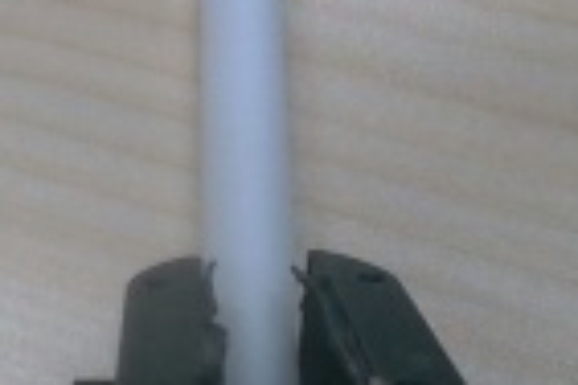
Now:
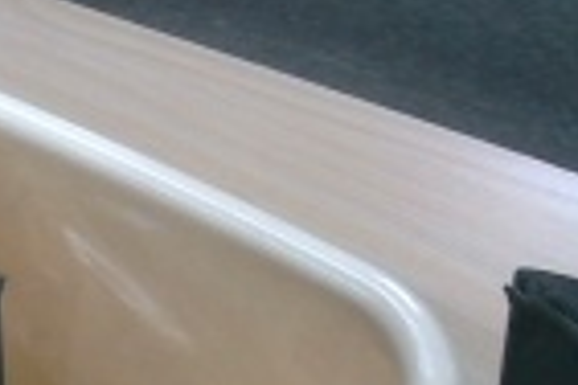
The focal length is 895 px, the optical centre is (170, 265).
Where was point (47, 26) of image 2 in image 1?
out of view
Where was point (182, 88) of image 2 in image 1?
out of view
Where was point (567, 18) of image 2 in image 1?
out of view
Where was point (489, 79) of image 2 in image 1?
out of view
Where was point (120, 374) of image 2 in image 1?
out of view
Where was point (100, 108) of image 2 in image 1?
out of view
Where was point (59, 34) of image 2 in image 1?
out of view
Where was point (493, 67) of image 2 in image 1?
out of view
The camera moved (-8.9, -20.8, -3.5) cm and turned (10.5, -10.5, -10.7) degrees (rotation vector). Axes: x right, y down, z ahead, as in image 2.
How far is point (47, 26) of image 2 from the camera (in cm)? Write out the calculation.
Same point in image 1: out of view, so can't triangulate
Estimated depth ≈ 44.9 cm
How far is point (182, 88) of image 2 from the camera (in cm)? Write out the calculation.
Same point in image 1: out of view, so can't triangulate
Estimated depth ≈ 41.0 cm
